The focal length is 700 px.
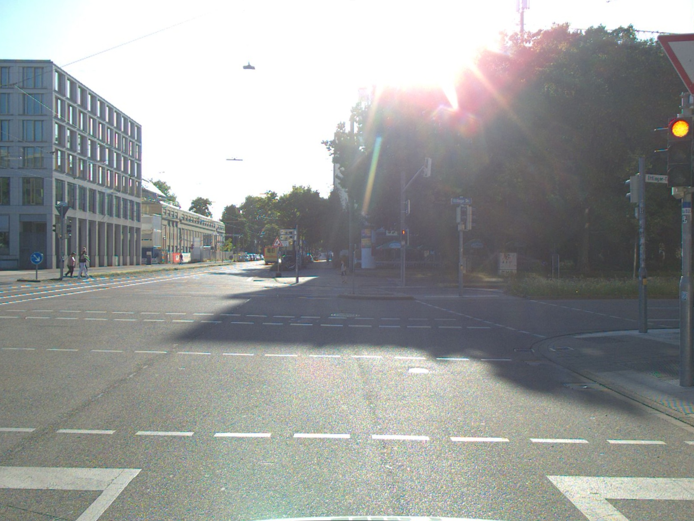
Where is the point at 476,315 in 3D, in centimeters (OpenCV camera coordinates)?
(347, 141, 1879)

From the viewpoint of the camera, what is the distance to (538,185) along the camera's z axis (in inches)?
1672

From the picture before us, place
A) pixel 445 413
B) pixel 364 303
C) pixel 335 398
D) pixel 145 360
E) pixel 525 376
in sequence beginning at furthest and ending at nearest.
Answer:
pixel 364 303 > pixel 145 360 > pixel 525 376 > pixel 335 398 > pixel 445 413

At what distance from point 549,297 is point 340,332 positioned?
11863mm

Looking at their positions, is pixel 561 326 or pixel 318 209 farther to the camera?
pixel 318 209

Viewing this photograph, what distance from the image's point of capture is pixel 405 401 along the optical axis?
7.87 m

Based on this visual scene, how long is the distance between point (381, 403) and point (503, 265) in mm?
40560

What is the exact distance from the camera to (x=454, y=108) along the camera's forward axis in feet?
150

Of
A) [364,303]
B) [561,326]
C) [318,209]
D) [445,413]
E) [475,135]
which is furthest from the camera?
[318,209]

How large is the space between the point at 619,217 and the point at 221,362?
36.3 meters

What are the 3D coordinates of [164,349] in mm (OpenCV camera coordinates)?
(-3015, 1406, 11589)

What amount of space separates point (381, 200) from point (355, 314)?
3162 centimetres

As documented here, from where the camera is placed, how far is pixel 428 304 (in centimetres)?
2232

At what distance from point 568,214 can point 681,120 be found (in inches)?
1706

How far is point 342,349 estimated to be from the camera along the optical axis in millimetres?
12170

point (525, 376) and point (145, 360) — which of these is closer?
point (525, 376)

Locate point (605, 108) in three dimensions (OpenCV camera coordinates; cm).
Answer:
(1535, -858, 4147)

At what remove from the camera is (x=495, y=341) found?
1379 cm

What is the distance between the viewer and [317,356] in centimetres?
1115

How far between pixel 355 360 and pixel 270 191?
68946 millimetres

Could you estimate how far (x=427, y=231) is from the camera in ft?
160

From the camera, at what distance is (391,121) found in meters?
49.1

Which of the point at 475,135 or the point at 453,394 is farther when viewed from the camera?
the point at 475,135
